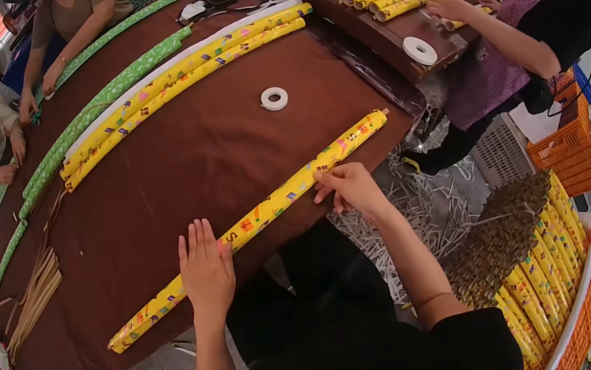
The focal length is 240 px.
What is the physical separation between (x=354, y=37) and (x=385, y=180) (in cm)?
83.0

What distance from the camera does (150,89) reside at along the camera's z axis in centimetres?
41.7

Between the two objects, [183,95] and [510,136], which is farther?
[510,136]

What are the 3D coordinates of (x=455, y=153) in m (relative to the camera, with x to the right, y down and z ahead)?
(0.736, -0.157, 0.949)

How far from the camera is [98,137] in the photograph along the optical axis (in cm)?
39.2

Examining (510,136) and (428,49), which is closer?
(428,49)

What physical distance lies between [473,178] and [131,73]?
1743 mm

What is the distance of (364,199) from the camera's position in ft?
1.149

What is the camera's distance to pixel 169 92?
445 mm

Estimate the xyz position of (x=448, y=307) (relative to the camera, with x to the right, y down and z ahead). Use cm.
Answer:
(20.6, 16.0, 24.8)

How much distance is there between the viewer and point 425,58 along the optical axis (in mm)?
418

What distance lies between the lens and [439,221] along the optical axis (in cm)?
117.2

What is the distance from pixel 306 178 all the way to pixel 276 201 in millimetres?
61

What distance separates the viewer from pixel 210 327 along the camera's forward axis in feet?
0.990

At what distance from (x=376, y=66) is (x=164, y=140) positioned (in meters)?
0.492

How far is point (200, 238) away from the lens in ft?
1.186

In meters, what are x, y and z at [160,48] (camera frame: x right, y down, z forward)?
(-0.344, -0.357, 0.486)

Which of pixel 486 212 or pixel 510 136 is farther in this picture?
pixel 510 136

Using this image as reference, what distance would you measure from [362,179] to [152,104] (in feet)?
1.457

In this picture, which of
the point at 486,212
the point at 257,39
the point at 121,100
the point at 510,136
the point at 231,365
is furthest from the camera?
the point at 510,136

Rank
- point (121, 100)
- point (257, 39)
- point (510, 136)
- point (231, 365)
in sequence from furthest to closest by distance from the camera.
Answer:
point (510, 136), point (257, 39), point (121, 100), point (231, 365)

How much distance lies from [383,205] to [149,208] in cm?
39.5

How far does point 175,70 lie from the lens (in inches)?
16.91
